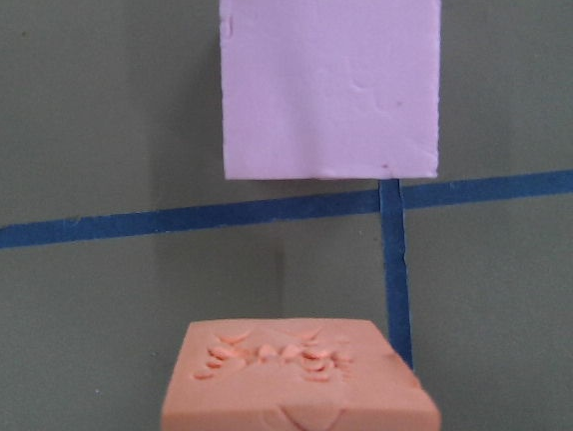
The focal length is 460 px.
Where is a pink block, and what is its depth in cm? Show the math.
Position in the image: (329, 46)
Endpoints: (222, 70), (438, 70)
Apparent size = 438 − 222 = 216 px
True size ≈ 6.2 cm
Distance from the camera = focal length × true size / apparent size = 460 × 6.2 / 216 = 13.2 cm
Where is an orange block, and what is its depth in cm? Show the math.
Position in the image: (248, 375)
Endpoints: (173, 374), (413, 374)
Apparent size = 413 − 173 = 240 px
True size ≈ 6.0 cm
Distance from the camera = focal length × true size / apparent size = 460 × 6.0 / 240 = 11.5 cm
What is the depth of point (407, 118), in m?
0.134
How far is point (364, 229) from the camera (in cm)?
19.8
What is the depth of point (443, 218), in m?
0.198
